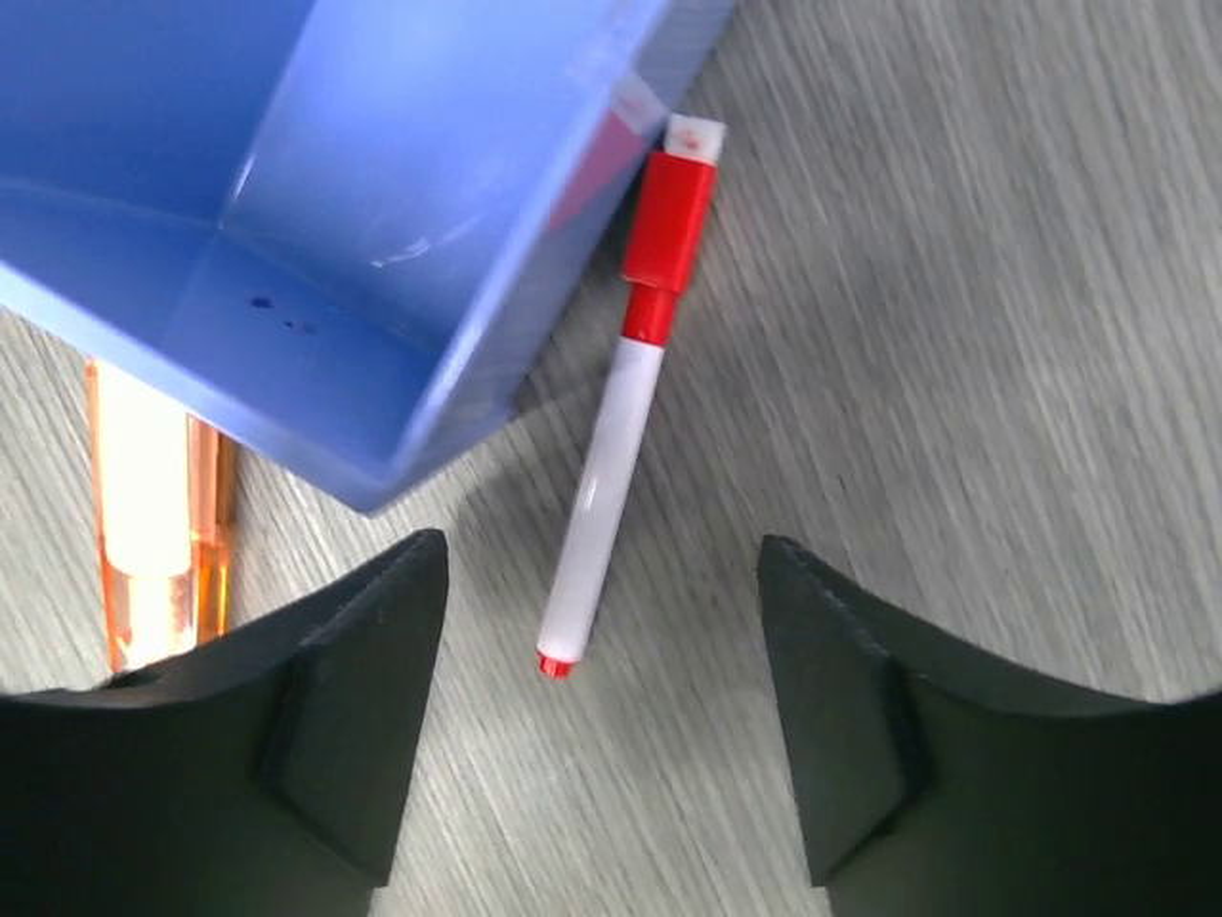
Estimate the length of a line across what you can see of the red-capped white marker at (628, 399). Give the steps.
Real size ≈ 11.1 cm
Edges: (564, 677), (693, 119)
Size in pixels = √((693 − 564)² + (677 − 119)²) = 573 px
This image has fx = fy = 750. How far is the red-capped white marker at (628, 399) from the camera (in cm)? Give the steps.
Distance = focal length × real size / size in pixels = 750 × 11.1 / 573 = 14.5 cm
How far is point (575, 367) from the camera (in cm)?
15.2
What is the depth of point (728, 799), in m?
0.164
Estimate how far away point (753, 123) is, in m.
0.142
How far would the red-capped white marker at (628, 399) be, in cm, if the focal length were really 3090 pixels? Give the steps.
Distance = focal length × real size / size in pixels = 3090 × 11.1 / 573 = 59.9 cm
